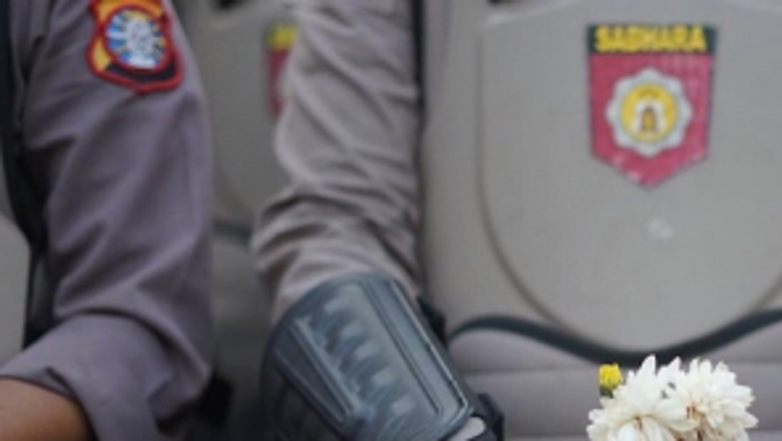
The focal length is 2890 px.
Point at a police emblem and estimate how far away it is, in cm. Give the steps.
Pixel: (651, 96)
Opposite edges: (645, 186), (653, 27)
Size in pixels = sqrt((653 - 645)^2 + (186 - 27)^2) = 159 px
True size: about 10.1 cm
Depth = focal length * true size / size in pixels = 2890 * 10.1 / 159 = 183.6 cm
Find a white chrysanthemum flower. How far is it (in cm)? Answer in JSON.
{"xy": [643, 418], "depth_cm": 139.4}
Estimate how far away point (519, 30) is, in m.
1.830
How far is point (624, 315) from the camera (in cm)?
184.3
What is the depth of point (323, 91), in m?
1.844
